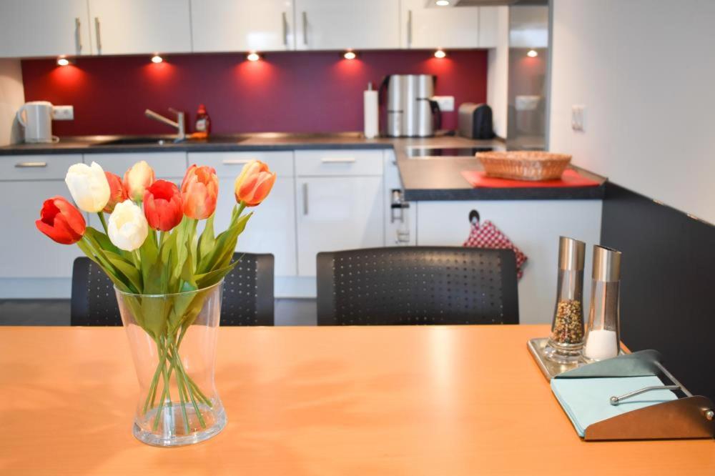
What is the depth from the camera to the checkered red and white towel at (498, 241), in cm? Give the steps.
Edges: (470, 226), (527, 261)
Actual size across the view ≈ 21.8 cm
Size in the image = √((527 − 470)² + (261 − 226)²) = 67 px
Focal length ≈ 770 px
Distance = focal length × actual size ÷ size in the image = 770 × 21.8 ÷ 67 = 250.5 cm
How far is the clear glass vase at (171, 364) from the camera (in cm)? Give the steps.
Edges: (169, 294), (176, 445)
Actual size across the view ≈ 20.9 cm
Size in the image = √((176 − 169)² + (445 − 294)²) = 151 px
Distance = focal length × actual size ÷ size in the image = 770 × 20.9 ÷ 151 = 106.6 cm
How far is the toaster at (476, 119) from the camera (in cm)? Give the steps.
Edges: (457, 121), (493, 121)
Actual size across the view ≈ 20.0 cm
Size in the image = 493 − 457 = 36 px
Distance = focal length × actual size ÷ size in the image = 770 × 20.0 ÷ 36 = 427.8 cm
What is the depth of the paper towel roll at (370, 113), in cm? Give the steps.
Edges: (370, 82), (371, 139)
Actual size across the view ≈ 33.8 cm
Size in the image = √((371 − 370)² + (139 − 82)²) = 57 px
Distance = focal length × actual size ÷ size in the image = 770 × 33.8 ÷ 57 = 456.6 cm
